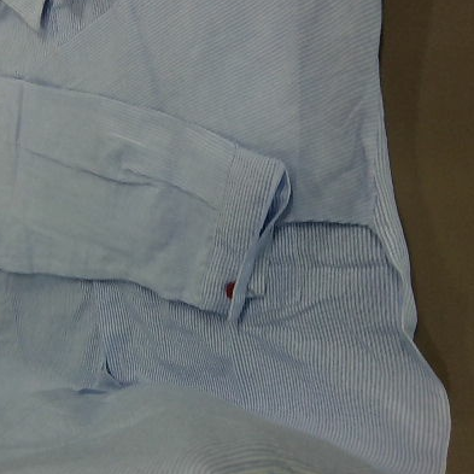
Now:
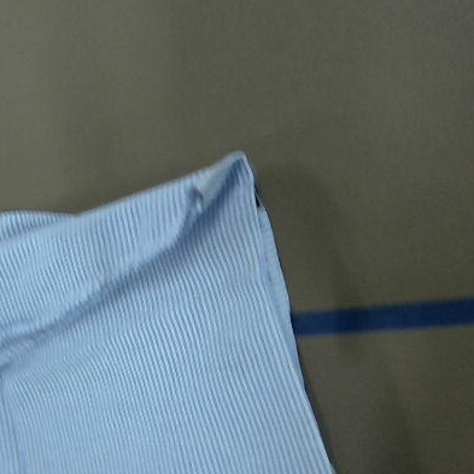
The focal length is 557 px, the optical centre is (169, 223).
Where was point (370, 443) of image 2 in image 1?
out of view
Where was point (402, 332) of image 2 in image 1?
out of view
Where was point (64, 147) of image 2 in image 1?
out of view
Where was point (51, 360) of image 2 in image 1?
out of view
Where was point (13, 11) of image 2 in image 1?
out of view
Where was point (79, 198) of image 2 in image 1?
out of view
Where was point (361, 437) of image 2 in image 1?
out of view
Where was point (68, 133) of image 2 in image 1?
out of view
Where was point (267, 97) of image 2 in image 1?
out of view
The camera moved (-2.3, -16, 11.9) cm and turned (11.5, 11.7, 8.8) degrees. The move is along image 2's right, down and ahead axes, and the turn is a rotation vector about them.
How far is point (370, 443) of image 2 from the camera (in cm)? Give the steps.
In image 1: out of view, so can't triangulate
Estimated depth ~ 21.6 cm
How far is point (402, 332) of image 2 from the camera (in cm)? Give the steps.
In image 1: out of view, so can't triangulate
Estimated depth ~ 20.8 cm
